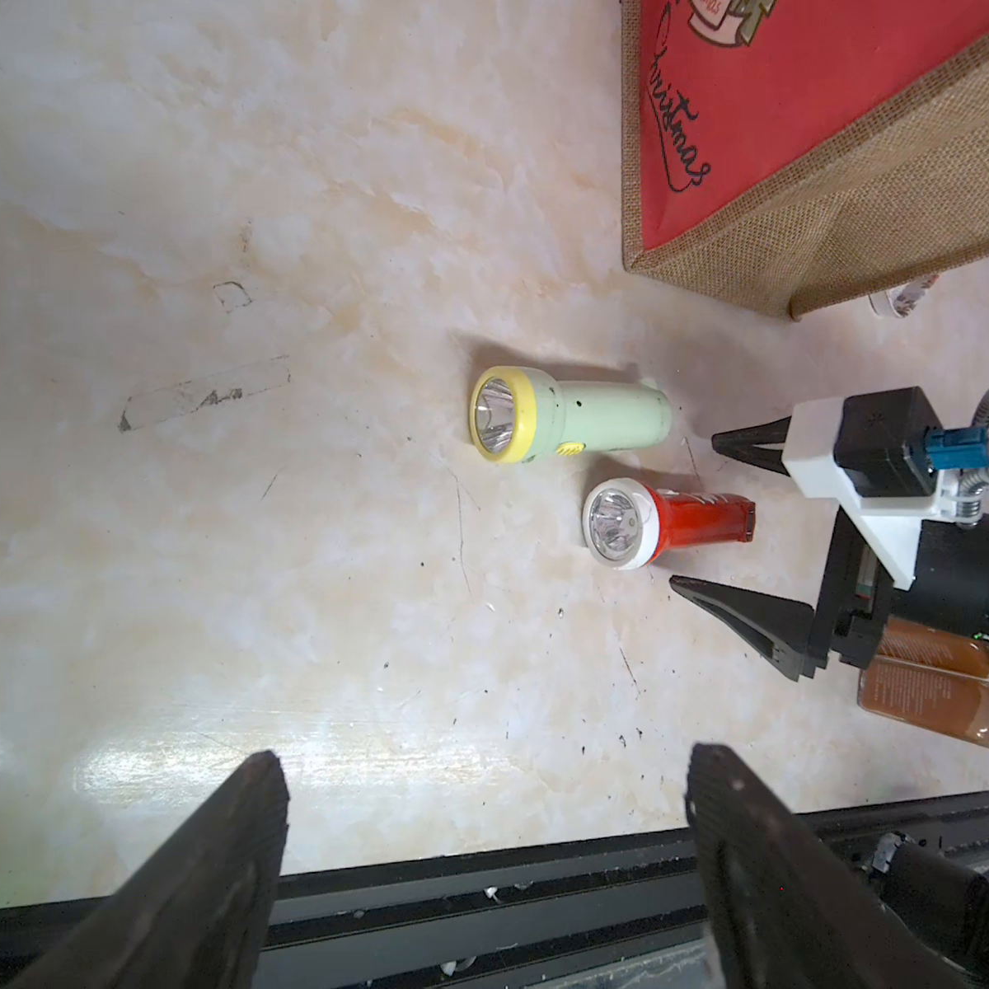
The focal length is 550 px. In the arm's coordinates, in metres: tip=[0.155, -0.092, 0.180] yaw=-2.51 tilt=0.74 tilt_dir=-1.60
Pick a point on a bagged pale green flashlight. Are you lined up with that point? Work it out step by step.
Bagged pale green flashlight: pixel (533, 414)
Where the gripper would land, going straight down: (294, 630)
Error right in the image ≈ 0.095 m
Error up in the image ≈ 0.091 m
Image right, in the arm's axes = (cos(yaw), sin(yaw)) = (cos(-2.51), sin(-2.51)) = (-0.807, -0.590)
Image up, in the arm's axes = (-sin(yaw), cos(yaw)) = (0.590, -0.807)
Move = error right × image right + error up × image up = 0.095 × (-0.807, -0.590) + 0.091 × (0.590, -0.807) = (-0.023, -0.129) m
Target = tip + move = (0.155, -0.092) + (-0.023, -0.129) = (0.132, -0.221) m
Length of the move = √((-0.023)² + (-0.129)²) = 0.131 m
Lined up (within 0.02 m)? 0.131 ≥ 0.02, so no
